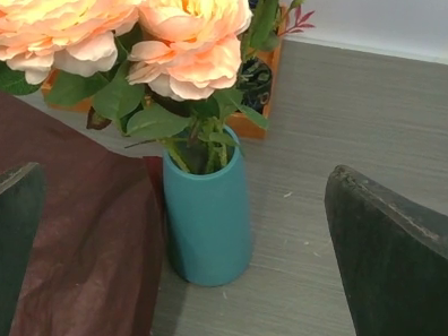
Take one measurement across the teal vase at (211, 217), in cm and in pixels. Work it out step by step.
Physical size ≈ 8.3 cm
Opposite edges: (168, 221), (249, 215)
Apparent size = √((249 - 168)² + (221 - 215)²) = 81 px
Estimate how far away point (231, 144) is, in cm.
44.0
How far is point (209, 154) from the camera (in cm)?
44.3
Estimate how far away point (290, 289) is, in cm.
57.6
